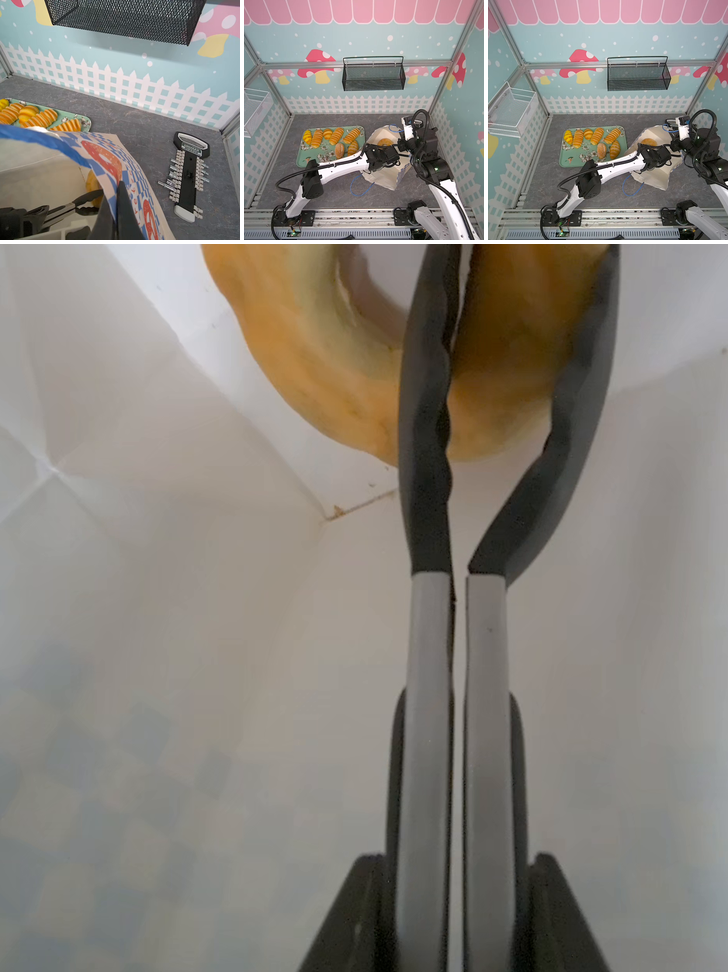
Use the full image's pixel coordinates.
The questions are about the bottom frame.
> What is the true 3D distance from the point at column 376, row 405 to the bagel @ column 278, row 264 in m?
0.039
> What is the true 3D distance from the point at column 408, row 734 to the point at column 506, row 723 in m?
0.015
> What is the true 3D distance from the point at column 360, row 941 to the point at column 276, row 381 in m?
0.137
> What is the true 3D distance from the point at column 336, row 960 to the point at column 396, row 801 in m?
0.022
> With the point at column 360, row 941 as zero, what's the depth of the bagel @ column 278, row 264 in m?
0.063
> Is the point at column 396, row 801 nearer the camera than the point at column 276, row 381, or is it the reverse?
point at column 396, row 801
> Let me know whether the point at column 408, row 734 is farther from the camera than 0.2 metres.
No
> Between the point at column 376, row 405 and the point at column 336, row 960, which is nearer the lens?
point at column 336, row 960
